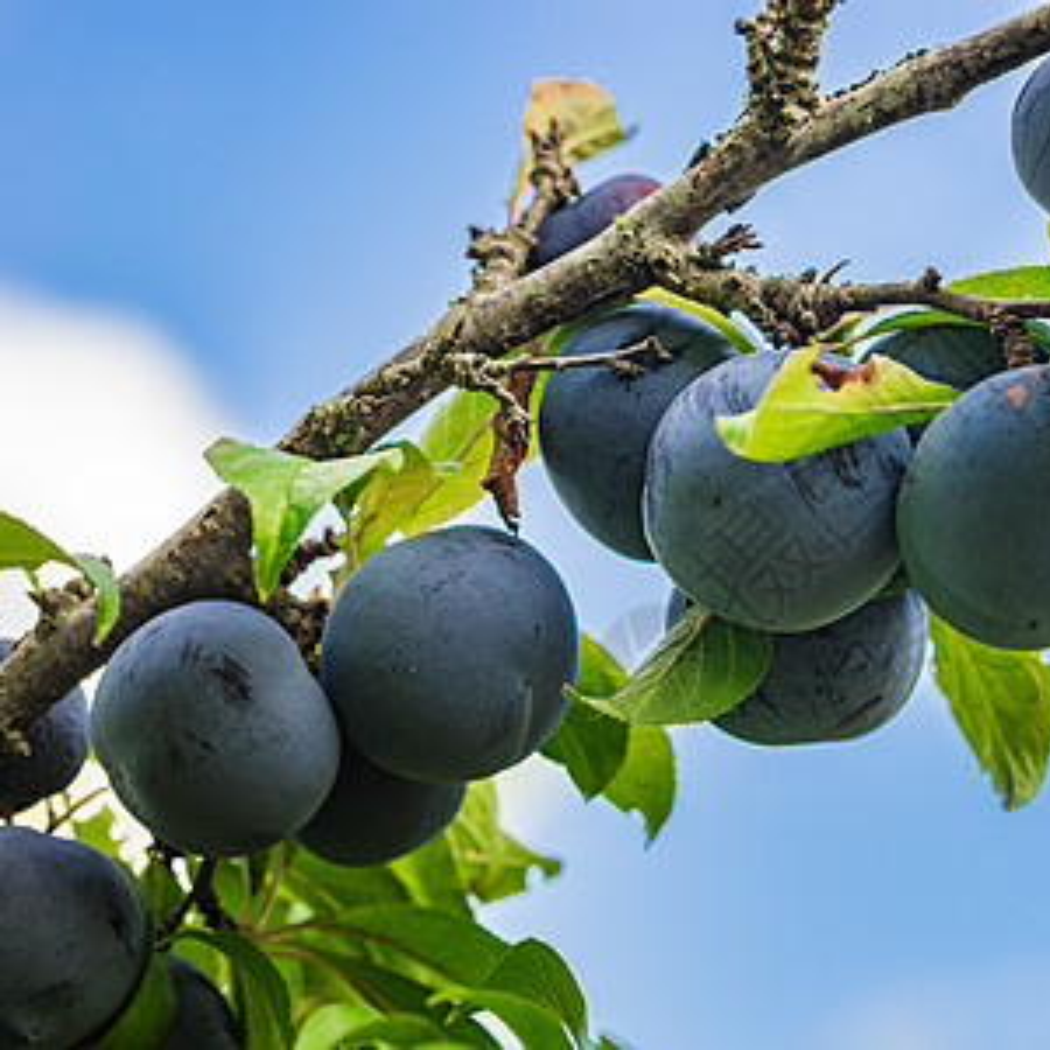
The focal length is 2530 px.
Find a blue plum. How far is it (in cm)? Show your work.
Position in the image: (768, 512)
Edge pixels: (656, 435), (883, 582)
Apparent size = sqrt((883 - 656)^2 + (582 - 435)^2) = 270 px
Actual size ≈ 3.0 cm
Distance = focal length * actual size / apparent size = 2530 * 3.0 / 270 = 28.1 cm
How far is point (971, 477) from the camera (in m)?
0.266
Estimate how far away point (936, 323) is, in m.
0.302
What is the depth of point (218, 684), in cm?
31.6
